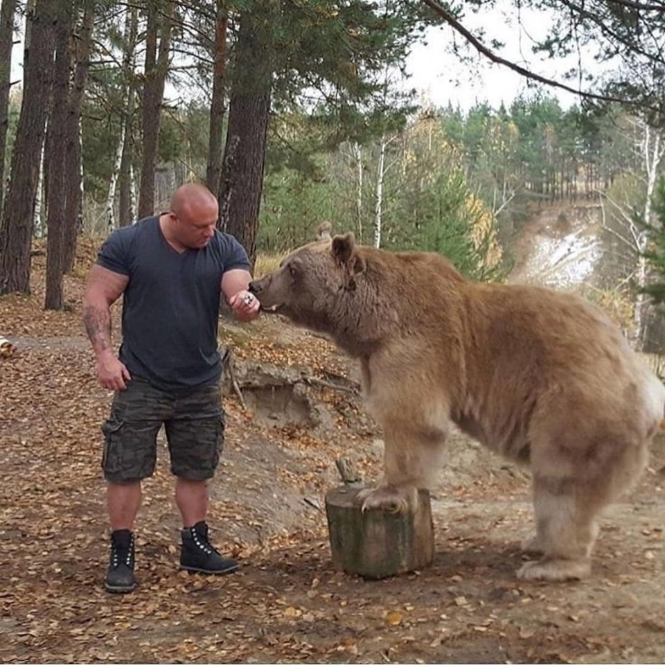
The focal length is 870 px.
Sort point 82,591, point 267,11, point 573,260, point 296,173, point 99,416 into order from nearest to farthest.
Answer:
point 82,591
point 267,11
point 99,416
point 296,173
point 573,260

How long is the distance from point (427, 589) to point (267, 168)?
1873 cm

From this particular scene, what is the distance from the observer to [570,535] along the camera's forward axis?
5.04 meters

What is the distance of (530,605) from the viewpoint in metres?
4.68

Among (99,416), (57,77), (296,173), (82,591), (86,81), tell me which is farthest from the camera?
(296,173)

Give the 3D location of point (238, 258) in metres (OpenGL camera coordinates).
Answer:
(-0.60, 0.47, -5.57)

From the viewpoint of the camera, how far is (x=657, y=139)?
4300 centimetres

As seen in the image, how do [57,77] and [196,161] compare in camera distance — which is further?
[196,161]

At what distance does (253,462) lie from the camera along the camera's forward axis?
9.26 metres

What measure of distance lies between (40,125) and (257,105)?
24.1 ft

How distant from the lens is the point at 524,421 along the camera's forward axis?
5164 millimetres

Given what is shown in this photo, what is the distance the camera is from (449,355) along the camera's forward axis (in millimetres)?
5281

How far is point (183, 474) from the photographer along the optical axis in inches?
223

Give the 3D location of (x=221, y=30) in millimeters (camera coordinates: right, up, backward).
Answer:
(-1490, 4044, -11656)

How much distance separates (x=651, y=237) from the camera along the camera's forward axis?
2094 cm

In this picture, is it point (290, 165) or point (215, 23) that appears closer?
point (215, 23)

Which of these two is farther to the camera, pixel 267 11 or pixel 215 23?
pixel 215 23

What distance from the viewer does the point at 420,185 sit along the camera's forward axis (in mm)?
38562

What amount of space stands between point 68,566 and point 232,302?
2.22m

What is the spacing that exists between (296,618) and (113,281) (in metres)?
2.26

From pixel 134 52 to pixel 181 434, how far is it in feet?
60.4

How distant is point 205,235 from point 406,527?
7.22 ft

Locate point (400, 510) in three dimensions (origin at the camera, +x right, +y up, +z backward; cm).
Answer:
(42, -110, -536)
